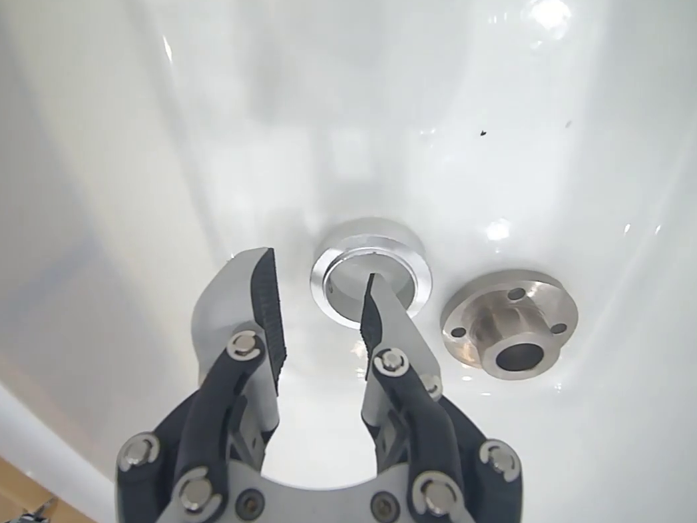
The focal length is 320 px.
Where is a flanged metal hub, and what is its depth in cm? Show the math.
Pixel: (488, 320)
Edge pixels: (483, 370), (532, 271)
Size in pixels = sqrt((532 - 483)^2 + (370 - 271)^2) = 110 px
True size: about 4.6 cm
Depth = focal length * true size / size in pixels = 320 * 4.6 / 110 = 13.4 cm
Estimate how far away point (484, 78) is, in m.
0.094
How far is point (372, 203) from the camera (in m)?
0.123
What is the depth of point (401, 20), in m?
0.088
